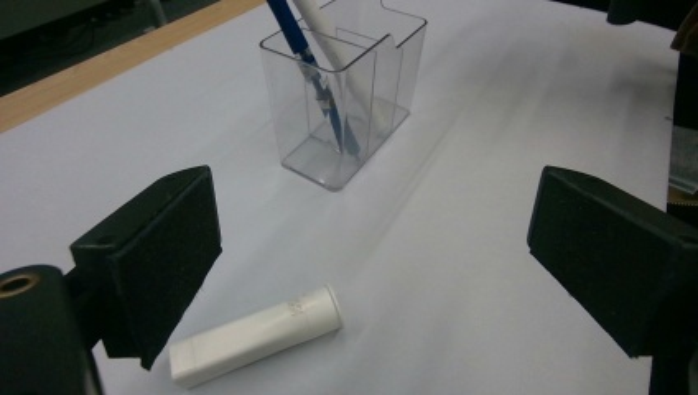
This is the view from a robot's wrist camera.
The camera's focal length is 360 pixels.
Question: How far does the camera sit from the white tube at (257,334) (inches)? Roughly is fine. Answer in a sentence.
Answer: Looking through the camera, the white tube at (257,334) is about 7 in away.

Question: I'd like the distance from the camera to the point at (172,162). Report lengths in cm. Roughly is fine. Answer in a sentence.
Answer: From the viewpoint of this photo, the point at (172,162) is 30 cm away.

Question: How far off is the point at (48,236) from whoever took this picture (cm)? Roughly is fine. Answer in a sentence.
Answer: From the lens, the point at (48,236) is about 25 cm away.

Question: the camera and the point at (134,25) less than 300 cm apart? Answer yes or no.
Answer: Yes.

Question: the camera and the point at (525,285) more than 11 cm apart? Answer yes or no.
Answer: Yes.

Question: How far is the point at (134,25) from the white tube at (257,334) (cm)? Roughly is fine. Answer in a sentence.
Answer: The vector from the point at (134,25) to the white tube at (257,334) has a length of 218 cm.

